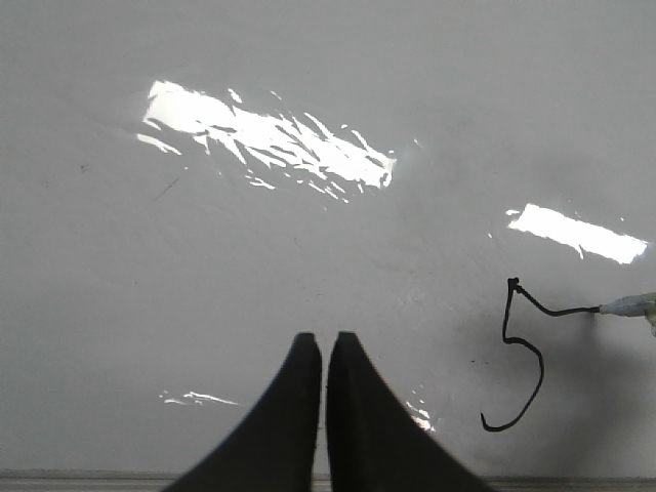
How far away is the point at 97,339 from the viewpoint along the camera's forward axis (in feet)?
0.718

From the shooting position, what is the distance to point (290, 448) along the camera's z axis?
0.069 meters

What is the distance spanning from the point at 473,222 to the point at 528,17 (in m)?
0.191

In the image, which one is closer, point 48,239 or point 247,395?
point 48,239

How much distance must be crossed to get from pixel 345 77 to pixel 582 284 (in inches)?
9.60

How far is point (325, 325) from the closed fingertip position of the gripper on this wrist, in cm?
16.0

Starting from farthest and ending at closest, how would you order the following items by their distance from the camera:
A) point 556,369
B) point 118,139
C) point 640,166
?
point 640,166 > point 556,369 > point 118,139

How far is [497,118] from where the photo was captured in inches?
14.72

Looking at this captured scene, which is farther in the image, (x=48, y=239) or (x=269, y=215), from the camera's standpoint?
(x=269, y=215)

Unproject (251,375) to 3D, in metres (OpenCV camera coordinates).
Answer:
(-0.038, 0.074, 0.250)

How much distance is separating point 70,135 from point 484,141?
0.264 metres

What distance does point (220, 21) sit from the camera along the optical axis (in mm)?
274

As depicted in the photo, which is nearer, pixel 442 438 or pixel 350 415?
pixel 350 415

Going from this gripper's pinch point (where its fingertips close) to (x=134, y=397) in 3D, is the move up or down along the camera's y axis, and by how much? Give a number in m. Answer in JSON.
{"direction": "down", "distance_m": 0.042}

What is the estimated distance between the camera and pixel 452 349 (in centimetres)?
31.7

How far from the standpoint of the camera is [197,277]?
244 millimetres

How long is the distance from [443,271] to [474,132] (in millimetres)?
105

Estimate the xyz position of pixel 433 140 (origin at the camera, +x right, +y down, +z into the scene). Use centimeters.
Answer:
(7.0, -5.7, 33.7)

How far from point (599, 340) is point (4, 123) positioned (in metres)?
0.408

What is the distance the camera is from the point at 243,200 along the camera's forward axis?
262mm

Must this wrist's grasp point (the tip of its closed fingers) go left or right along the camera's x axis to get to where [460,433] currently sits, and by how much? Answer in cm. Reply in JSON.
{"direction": "right", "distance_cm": 8.1}

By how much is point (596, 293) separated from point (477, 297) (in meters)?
0.129

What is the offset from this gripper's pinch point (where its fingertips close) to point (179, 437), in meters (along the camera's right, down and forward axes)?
(-0.066, 0.062, 0.112)

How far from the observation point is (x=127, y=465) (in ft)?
0.711

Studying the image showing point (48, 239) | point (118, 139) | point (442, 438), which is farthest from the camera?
point (442, 438)

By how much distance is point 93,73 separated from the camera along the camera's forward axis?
0.236 meters

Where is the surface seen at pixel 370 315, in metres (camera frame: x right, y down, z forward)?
(0.024, 0.051, 0.290)
